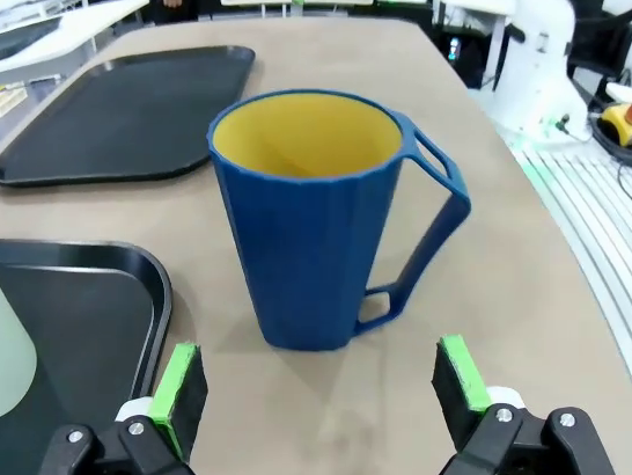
depth of the dark blue mug at (x=309, y=240): 15 cm
the spot at (x=534, y=118) camera range: 66 cm
depth order the spot at (x=166, y=53) vs the spot at (x=227, y=168) - farther: the spot at (x=166, y=53)
